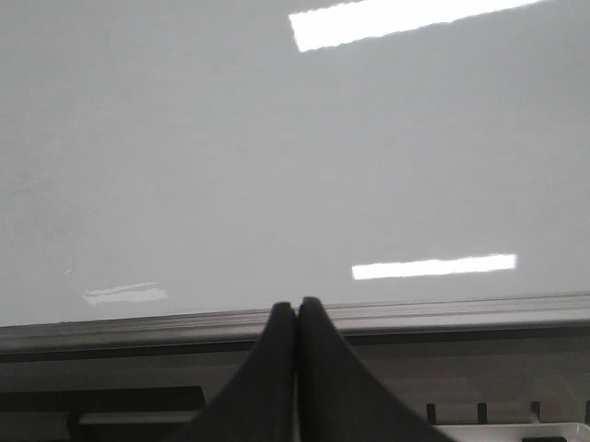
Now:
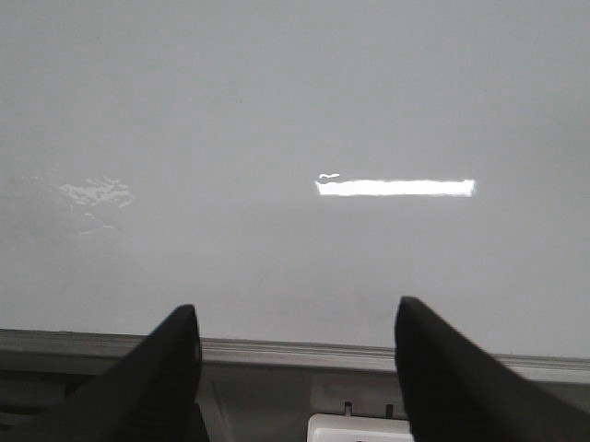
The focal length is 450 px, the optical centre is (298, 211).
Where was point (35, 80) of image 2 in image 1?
[48, 80]
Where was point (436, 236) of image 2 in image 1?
[448, 171]
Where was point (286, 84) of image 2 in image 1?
[279, 48]
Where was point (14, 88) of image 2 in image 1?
[28, 90]
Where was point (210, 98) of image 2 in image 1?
[208, 72]
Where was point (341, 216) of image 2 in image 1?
[345, 165]
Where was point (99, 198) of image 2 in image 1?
[102, 180]
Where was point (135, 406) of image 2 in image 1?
on the gripper
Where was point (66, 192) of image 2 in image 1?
[72, 179]
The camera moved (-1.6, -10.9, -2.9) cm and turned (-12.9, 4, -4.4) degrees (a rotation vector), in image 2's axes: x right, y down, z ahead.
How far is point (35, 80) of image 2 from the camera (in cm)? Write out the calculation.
Match in image 1: (48, 80)
Lens distortion: small
With the camera's turn undone = (48, 80) rotated by (12.9, -4, 4.4) degrees = (-8, -73)
Disparity in y = -73 - 80 = -153 px
Pixels from centre = -73 - 211 = -284 px
Depth = (focal length * move down - pixels from centre * move ahead) / disparity = (450 * (-10.9) - (-284) * (-2.9)) / (-153) = (-4905 - 823.6) / (-153) = -5728.6 / (-153) = 37.4 cm
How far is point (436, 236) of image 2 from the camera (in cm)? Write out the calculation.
Match in image 1: (448, 171)
Lens distortion: small
With the camera's turn undone = (448, 171) rotated by (12.9, -4, 4.4) degrees = (426, 78)
Disparity in y = 78 - 236 = -158 px
Pixels from centre = 78 - 211 = -133 px
Depth = (focal length * move down - pixels from centre * move ahead) / disparity = (450 * (-10.9) - (-133) * (-2.9)) / (-158) = (-4905 - 385.7) / (-158) = -5290.7 / (-158) = 33.5 cm
